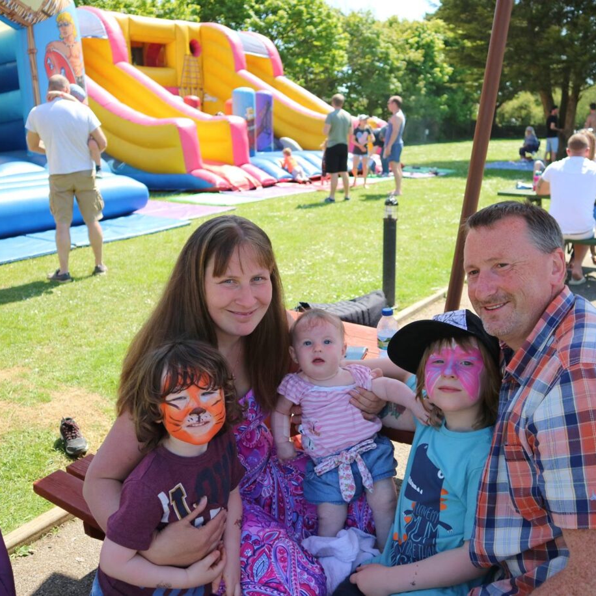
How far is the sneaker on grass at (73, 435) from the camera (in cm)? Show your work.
Endpoints: (68, 417), (77, 458)
True size ≈ 26.0 cm
Size in pixels = sqrt((77 - 68)^2 + (458 - 417)^2) = 42 px
Focal length ≈ 620 px
Depth = focal length * true size / size in pixels = 620 * 26.0 / 42 = 383.8 cm
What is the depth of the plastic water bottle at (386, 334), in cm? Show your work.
Endpoints: (393, 309), (379, 356)
True size ≈ 27.9 cm
Size in pixels = sqrt((393 - 379)^2 + (356 - 309)^2) = 49 px
Depth = focal length * true size / size in pixels = 620 * 27.9 / 49 = 353.0 cm
